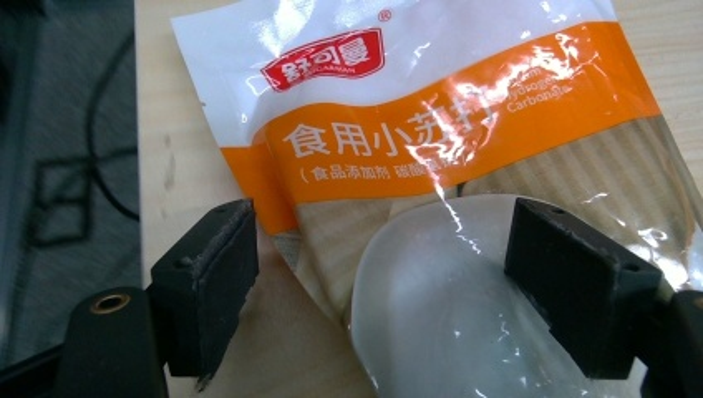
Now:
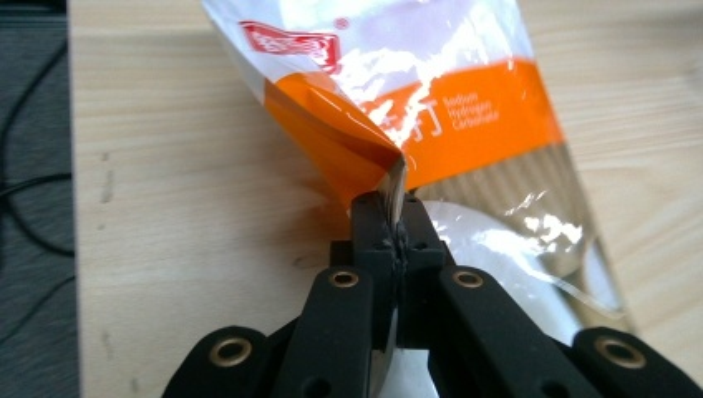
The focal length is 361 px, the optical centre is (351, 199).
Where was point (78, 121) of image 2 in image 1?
[142, 105]
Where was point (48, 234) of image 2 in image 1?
[130, 203]
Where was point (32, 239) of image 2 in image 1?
[116, 207]
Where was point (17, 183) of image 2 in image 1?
[102, 154]
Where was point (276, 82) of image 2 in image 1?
moved
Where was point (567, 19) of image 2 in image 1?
out of view
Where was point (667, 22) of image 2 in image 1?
out of view
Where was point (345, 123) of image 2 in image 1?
moved
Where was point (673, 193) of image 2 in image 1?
out of view
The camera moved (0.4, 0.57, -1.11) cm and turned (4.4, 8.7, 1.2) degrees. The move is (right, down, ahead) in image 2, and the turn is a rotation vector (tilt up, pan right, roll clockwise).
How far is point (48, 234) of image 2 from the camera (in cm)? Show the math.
Match in image 1: (130, 203)
Lens distortion: small
With the camera's turn undone = (130, 203) rotated by (-4.4, -8.7, -1.2) degrees = (45, 239)
Disparity in y = 239 − 234 = 5 px, too small to triangulate
Estimated depth ≈ 72.0 cm
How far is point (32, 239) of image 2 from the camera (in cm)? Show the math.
Match in image 1: (116, 207)
Lens distortion: small
With the camera's turn undone = (116, 207) rotated by (-4.4, -8.7, -1.2) degrees = (28, 244)
Disparity in y = 244 − 239 = 5 px, too small to triangulate
Estimated depth ≈ 71.0 cm
